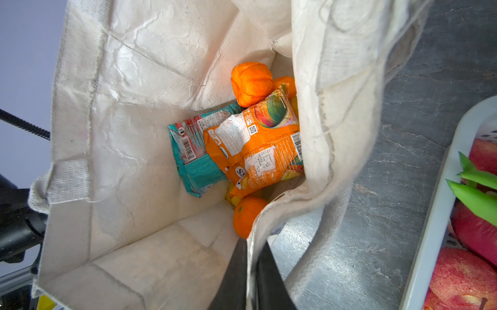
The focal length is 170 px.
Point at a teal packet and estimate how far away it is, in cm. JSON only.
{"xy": [201, 173], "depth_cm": 26.8}
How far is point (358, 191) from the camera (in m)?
0.293
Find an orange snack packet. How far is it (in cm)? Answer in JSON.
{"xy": [252, 145], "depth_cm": 25.1}
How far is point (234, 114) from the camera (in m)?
0.267
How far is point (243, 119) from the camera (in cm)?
25.7
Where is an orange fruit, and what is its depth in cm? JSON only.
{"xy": [251, 74], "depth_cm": 24.4}
